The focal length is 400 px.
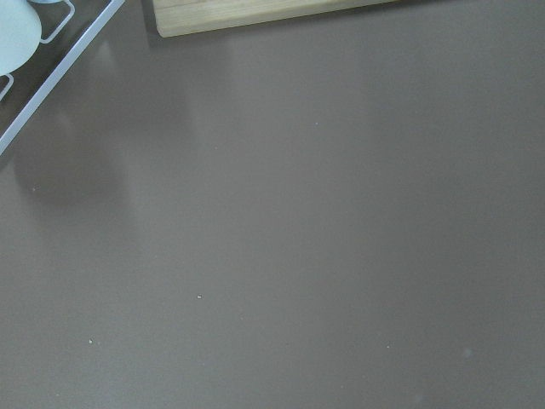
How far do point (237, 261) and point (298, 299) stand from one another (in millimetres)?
69

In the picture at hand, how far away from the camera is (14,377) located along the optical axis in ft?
1.202

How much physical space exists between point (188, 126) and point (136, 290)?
0.163m

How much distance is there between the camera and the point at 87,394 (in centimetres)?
36.9

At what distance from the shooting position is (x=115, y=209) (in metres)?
0.374

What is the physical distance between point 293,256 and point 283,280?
0.026 m

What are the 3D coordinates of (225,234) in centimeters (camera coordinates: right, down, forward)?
(-4.5, 2.7, 37.7)

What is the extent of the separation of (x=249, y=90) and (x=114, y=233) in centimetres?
18.7

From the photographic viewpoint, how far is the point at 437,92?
38.9 centimetres

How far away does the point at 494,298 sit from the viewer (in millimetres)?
388

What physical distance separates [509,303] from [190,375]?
31.7 centimetres

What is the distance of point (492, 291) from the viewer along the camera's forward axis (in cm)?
38.8

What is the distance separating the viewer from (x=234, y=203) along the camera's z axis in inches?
14.89

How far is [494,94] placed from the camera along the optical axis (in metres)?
0.391

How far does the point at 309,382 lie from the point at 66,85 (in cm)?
36.4

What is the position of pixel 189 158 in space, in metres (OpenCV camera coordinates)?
(-0.079, -0.046, 0.377)

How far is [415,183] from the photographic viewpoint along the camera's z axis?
0.386 m

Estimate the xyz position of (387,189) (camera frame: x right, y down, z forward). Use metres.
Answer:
(0.112, -0.017, 0.385)
